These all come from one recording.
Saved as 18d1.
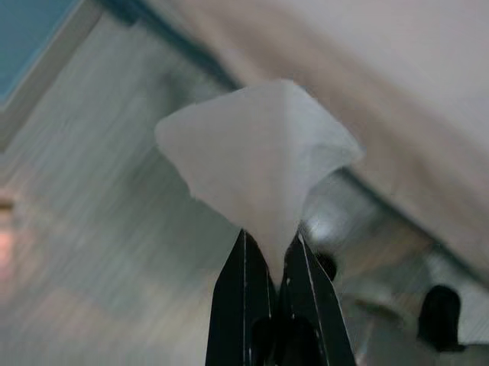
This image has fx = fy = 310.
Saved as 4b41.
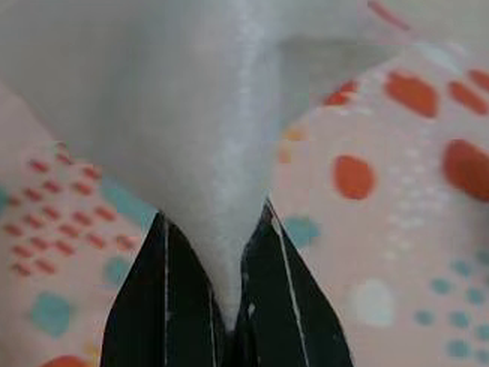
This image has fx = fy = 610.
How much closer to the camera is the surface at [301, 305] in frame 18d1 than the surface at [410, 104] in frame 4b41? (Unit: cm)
23.8 cm
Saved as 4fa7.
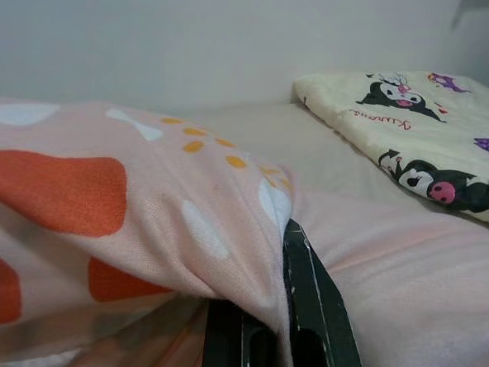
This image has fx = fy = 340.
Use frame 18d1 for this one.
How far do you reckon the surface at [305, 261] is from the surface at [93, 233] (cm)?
71.0 cm
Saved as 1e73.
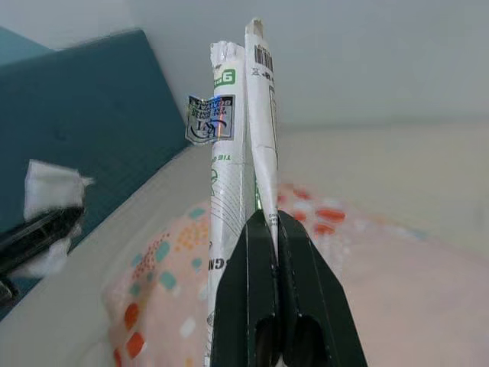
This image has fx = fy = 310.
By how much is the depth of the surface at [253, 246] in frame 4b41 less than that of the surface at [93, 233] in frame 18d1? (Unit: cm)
60.7 cm
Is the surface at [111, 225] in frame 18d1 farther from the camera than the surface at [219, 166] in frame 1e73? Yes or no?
yes
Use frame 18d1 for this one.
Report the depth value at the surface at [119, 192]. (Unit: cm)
68.1 cm
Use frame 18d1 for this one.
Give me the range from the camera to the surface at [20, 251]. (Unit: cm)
71.6 cm
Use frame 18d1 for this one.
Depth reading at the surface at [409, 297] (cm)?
62.7 cm
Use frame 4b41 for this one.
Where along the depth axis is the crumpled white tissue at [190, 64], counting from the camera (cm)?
7.4 cm
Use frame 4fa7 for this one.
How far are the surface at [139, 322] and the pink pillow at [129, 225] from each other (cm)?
4.6 cm
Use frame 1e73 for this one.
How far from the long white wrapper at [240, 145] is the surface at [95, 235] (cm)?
91.4 cm
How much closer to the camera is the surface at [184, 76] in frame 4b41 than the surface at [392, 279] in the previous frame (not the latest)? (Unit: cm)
2.6 cm
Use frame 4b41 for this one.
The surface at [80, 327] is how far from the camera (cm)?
24.1 cm
